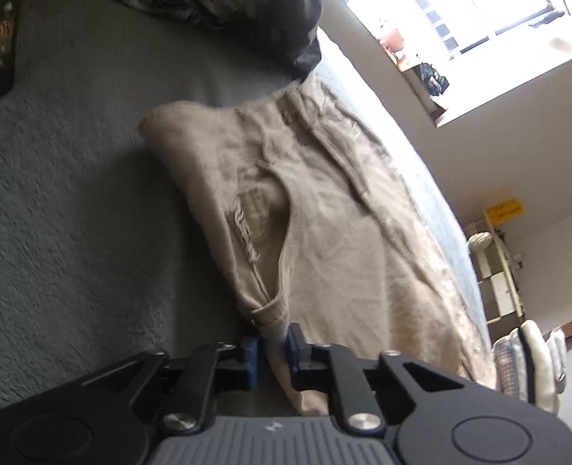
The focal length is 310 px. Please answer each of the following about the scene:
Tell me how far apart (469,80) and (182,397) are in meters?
2.272

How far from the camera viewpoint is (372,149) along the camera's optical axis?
44.9cm

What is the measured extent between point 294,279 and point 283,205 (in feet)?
0.141

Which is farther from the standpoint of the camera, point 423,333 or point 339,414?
point 423,333

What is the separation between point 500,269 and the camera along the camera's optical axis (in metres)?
1.575

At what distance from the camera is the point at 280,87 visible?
30.2 centimetres

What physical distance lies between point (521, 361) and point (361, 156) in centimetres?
79.0

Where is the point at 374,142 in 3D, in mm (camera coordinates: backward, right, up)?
(-472, 141, 145)

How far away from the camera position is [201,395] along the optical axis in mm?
64

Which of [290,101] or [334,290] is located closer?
[334,290]

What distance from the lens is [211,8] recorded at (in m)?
0.224

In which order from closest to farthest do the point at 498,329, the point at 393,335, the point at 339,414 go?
the point at 339,414
the point at 393,335
the point at 498,329

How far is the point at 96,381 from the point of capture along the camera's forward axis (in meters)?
0.065

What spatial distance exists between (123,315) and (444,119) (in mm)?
1910

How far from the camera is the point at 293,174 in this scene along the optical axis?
21.2 cm

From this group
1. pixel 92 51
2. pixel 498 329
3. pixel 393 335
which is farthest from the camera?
pixel 498 329

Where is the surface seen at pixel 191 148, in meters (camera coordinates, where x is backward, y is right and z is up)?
(-0.127, -0.040, 0.037)

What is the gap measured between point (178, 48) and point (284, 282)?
191 mm

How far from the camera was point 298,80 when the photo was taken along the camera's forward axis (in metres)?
0.346

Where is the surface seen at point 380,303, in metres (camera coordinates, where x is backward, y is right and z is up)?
(-0.248, 0.080, -0.058)

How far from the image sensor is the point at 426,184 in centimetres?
85.0

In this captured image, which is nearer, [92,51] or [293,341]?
[293,341]

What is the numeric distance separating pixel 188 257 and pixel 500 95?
2047mm
